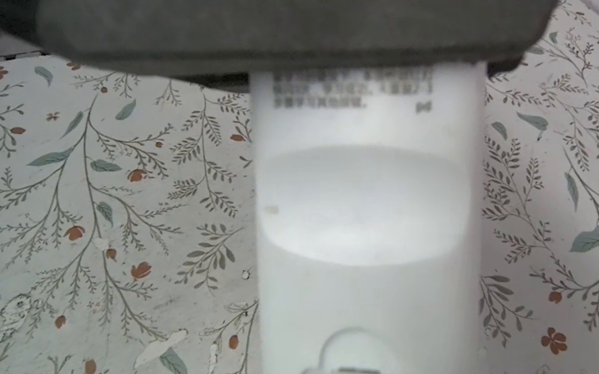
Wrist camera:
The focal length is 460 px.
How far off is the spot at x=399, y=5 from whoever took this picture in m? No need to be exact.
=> 0.07
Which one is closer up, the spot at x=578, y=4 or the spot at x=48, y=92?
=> spot at x=48, y=92
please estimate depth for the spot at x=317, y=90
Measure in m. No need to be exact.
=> 0.09
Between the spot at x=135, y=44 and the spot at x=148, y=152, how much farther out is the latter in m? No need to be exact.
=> 0.31
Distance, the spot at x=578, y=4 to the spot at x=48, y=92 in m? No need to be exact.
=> 0.60
